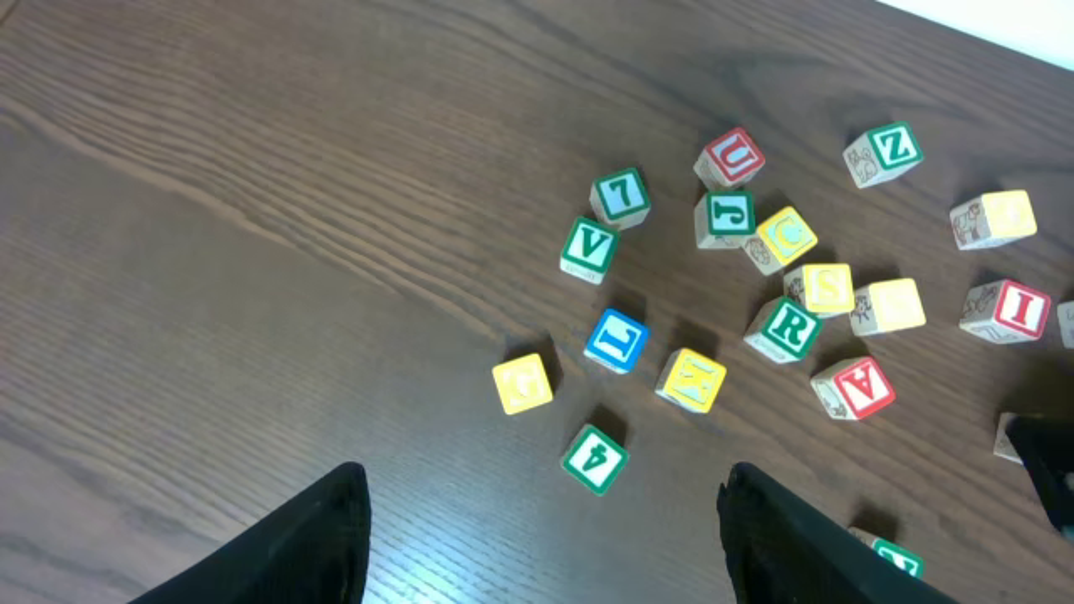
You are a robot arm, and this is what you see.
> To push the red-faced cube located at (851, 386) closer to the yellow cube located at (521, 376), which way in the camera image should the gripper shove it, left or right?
left
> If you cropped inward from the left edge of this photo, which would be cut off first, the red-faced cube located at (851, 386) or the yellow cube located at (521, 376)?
the yellow cube
